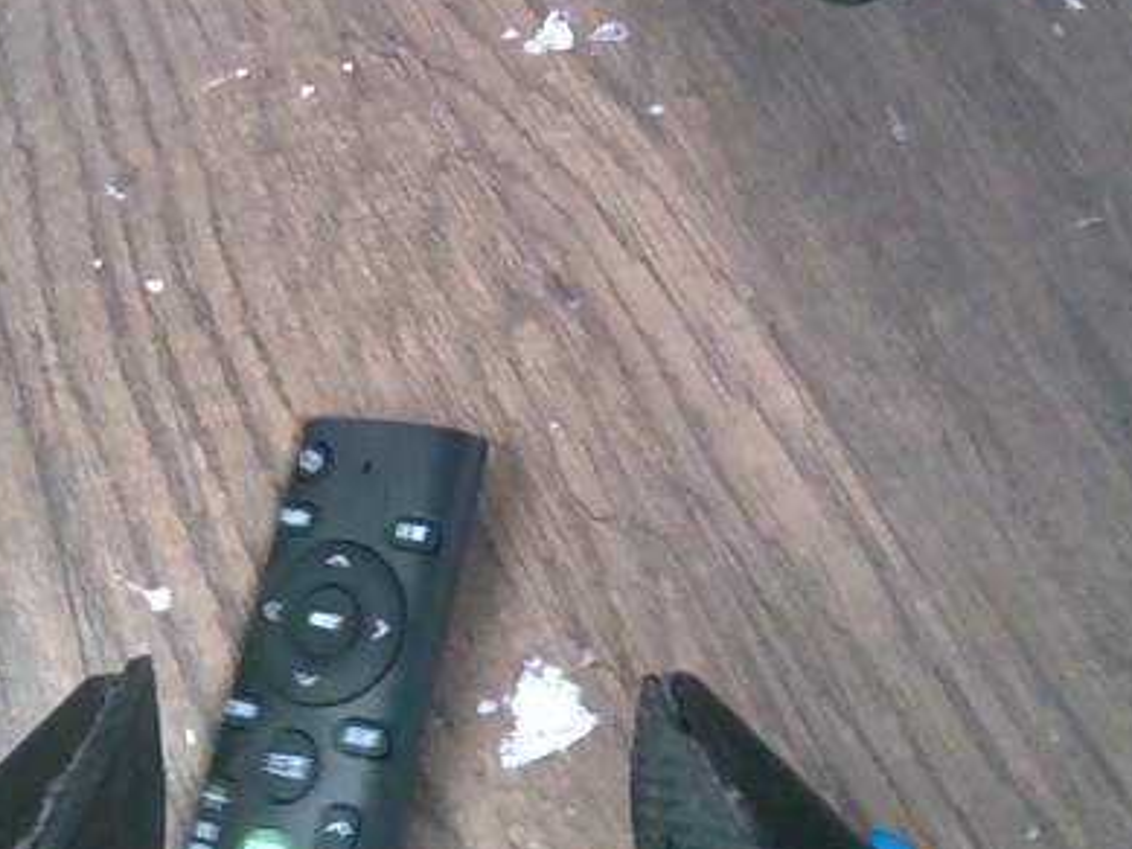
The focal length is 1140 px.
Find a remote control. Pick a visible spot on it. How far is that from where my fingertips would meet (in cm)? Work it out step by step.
Where the fingertips would meet: pixel (444, 743), depth ~ 9.5 cm
Remote control: pixel (292, 844), depth ~ 18.6 cm
Forward = object depth - fingertip depth = 18.6 - 9.5 = 9.1 cm
Right of the fingertips ~ -2.3 cm
Down from the fingertips ~ 5.0 cm
Total distance = sqrt(forward**2 + right**2 + down**2) = sqrt(9.1**2 + (-2.3)**2 + 5.0**2) = 10.6 cm
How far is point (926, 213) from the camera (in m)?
0.266
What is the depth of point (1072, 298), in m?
0.259
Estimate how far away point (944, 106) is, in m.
0.280
